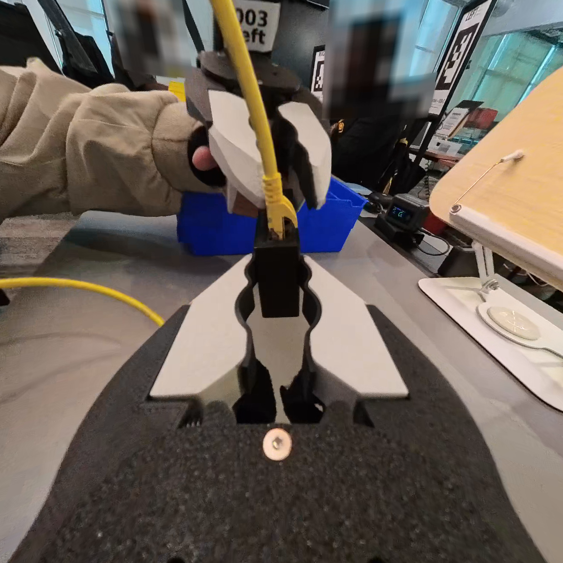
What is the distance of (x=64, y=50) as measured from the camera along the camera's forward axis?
1.29 metres

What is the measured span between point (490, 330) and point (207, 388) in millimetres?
404

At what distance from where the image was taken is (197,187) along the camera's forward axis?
28.4 centimetres

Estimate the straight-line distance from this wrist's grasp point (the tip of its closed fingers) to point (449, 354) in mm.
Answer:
260

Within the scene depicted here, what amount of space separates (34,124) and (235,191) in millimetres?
265

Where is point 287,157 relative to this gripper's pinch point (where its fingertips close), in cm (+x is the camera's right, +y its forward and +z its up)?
(0.5, 2.0, 7.6)

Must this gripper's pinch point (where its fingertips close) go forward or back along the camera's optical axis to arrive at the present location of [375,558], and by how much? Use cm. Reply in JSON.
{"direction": "back", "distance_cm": 11.6}

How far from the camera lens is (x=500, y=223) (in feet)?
0.91

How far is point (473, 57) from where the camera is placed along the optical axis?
4.54m

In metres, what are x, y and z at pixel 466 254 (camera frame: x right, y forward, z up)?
(0.313, 0.399, 0.046)

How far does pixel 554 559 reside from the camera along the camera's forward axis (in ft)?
0.50

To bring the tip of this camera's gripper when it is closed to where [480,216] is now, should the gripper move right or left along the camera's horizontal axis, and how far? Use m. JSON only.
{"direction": "right", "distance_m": 0.234}

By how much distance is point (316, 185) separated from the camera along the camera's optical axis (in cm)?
12.9

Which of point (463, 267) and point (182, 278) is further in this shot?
point (463, 267)

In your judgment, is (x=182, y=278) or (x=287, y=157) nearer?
(x=287, y=157)

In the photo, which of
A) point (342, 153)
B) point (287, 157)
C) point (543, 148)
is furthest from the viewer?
point (342, 153)

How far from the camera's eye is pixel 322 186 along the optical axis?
132mm

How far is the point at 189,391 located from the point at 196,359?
0.035ft

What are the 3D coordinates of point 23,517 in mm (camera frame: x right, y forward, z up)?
(-146, 134, -134)

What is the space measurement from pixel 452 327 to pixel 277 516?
370 mm

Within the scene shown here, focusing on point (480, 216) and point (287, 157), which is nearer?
point (287, 157)

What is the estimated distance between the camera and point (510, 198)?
0.28 metres

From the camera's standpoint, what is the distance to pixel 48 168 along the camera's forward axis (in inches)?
10.04

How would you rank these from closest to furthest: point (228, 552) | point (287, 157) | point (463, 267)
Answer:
point (228, 552) < point (287, 157) < point (463, 267)

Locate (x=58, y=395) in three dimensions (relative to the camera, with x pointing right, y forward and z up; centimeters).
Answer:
(-17.5, 18.5, -8.9)

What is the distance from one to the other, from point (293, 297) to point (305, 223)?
0.885 ft

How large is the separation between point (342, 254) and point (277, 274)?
0.34 m
